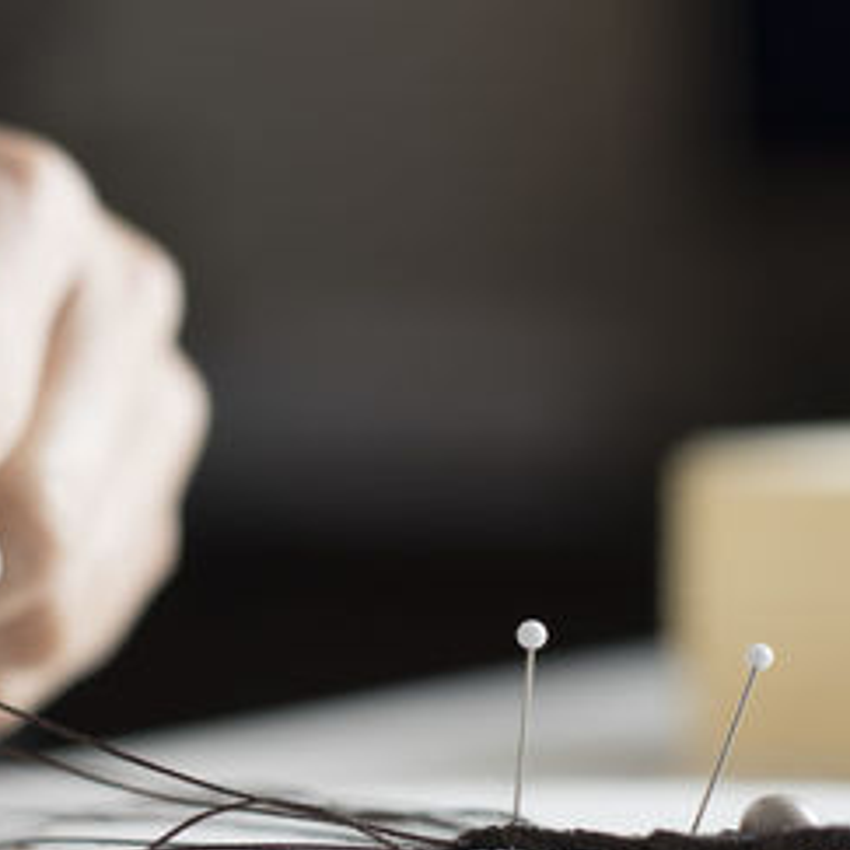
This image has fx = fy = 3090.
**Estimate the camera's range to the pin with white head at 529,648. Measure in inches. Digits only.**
15.3

